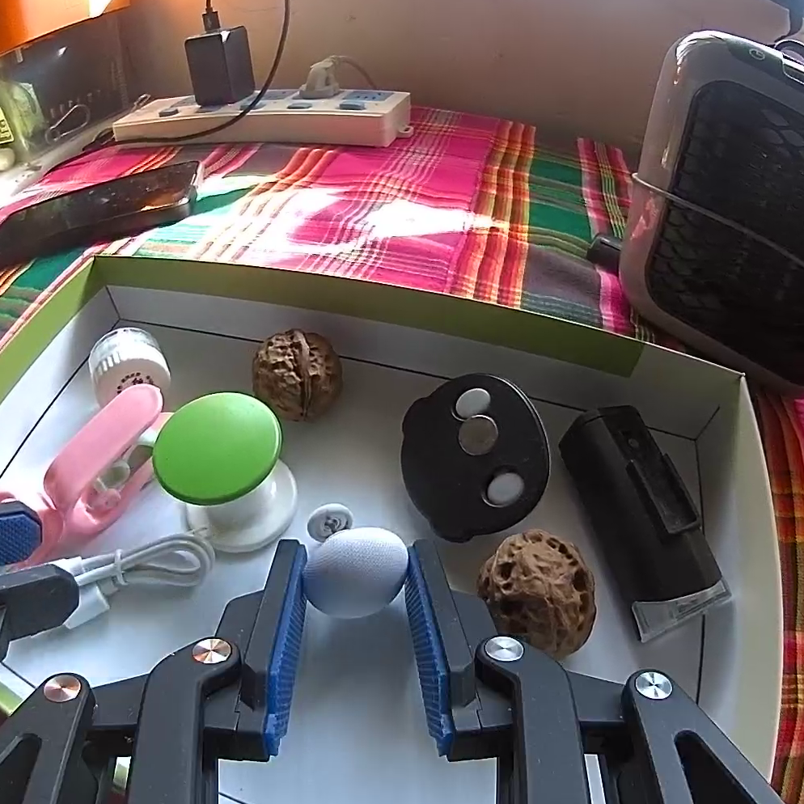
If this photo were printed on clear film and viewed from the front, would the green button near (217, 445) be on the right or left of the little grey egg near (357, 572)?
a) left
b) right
a)
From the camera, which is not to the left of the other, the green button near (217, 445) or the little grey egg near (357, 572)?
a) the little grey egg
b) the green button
a)
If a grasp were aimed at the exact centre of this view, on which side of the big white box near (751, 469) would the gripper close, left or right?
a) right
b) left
b)
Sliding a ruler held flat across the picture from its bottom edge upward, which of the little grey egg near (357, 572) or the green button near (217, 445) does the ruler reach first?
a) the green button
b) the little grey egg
b)
